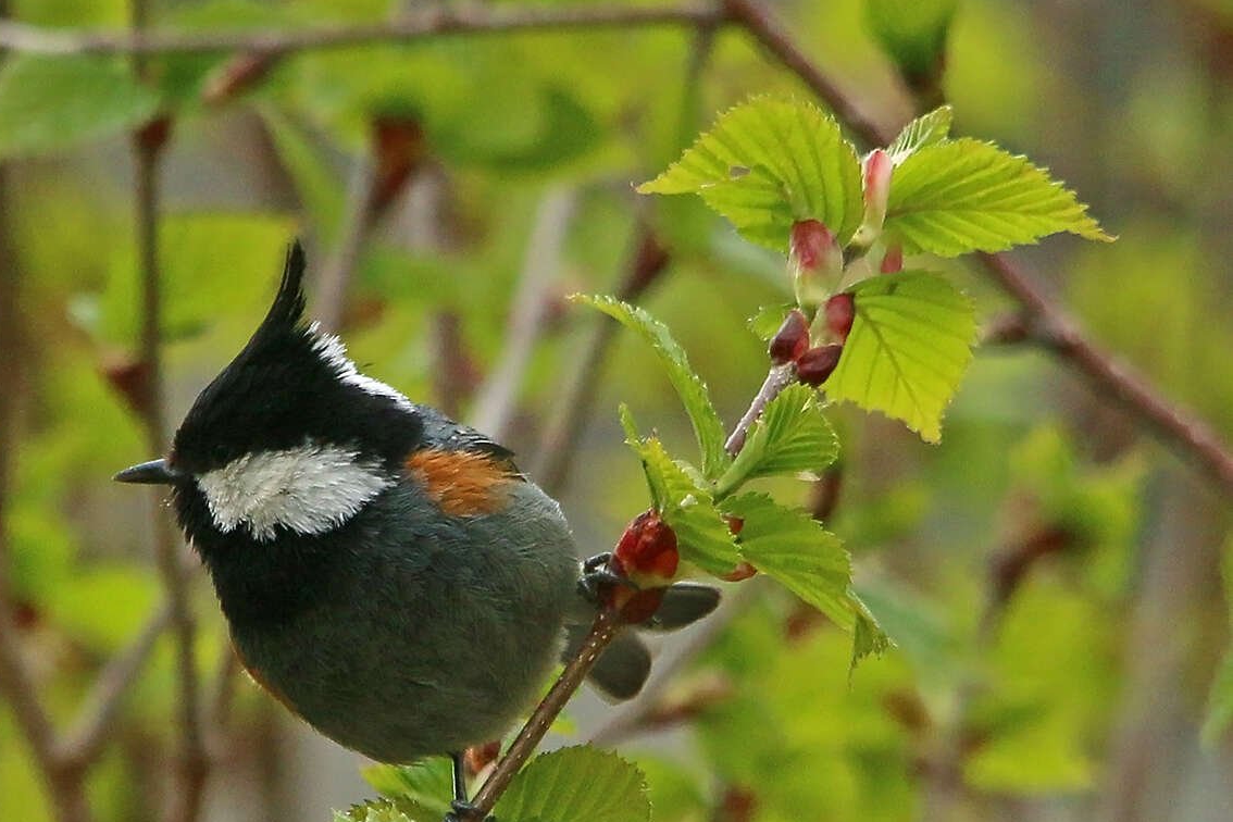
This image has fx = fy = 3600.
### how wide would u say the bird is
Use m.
0.048

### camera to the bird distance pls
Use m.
0.507

